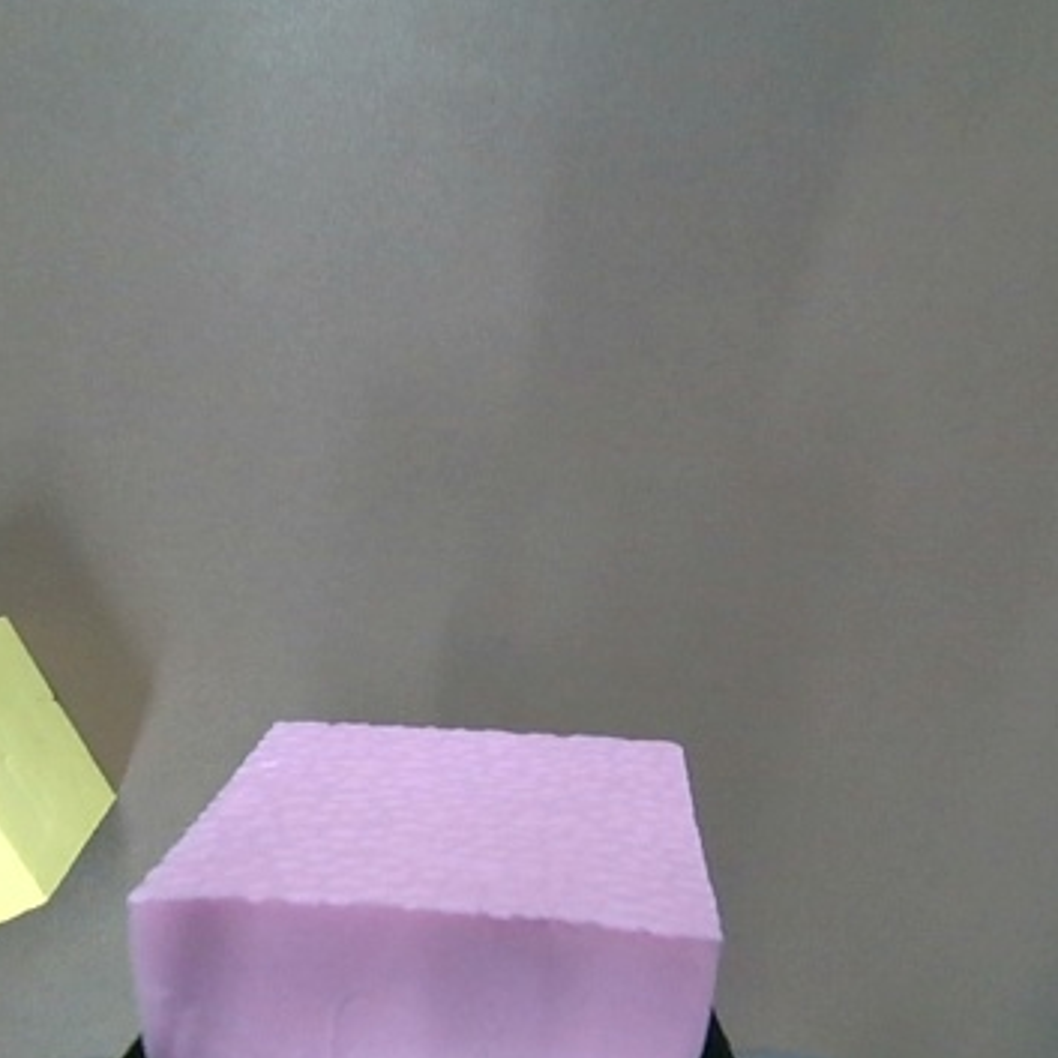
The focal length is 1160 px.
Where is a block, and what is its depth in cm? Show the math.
Pixel: (430, 948)
Endpoints: (139, 1001), (711, 1001)
Apparent size = 711 - 139 = 572 px
Physical size: about 5.8 cm
Depth = focal length * physical size / apparent size = 1160 * 5.8 / 572 = 11.8 cm
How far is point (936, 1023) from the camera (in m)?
0.367
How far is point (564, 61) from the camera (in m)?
0.295
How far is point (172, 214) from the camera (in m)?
0.299
